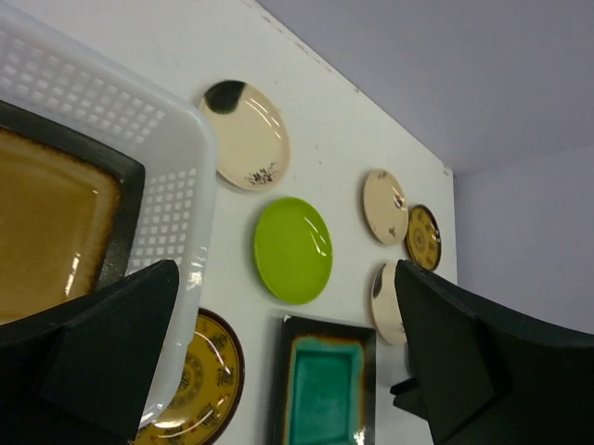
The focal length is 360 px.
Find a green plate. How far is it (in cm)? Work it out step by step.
Position in the image: (291, 238)
Endpoints: (293, 197), (293, 303)
Size in the image = 303 - 197 = 106 px
True size ~ 14.7 cm
Depth = focal length * true size / size in the image = 360 * 14.7 / 106 = 49.9 cm
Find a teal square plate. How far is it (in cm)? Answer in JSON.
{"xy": [325, 393], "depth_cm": 50.7}
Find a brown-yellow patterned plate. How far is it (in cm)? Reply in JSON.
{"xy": [423, 238], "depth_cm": 80.4}
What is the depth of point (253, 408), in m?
0.433
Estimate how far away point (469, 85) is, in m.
0.679
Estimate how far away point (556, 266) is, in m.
0.801
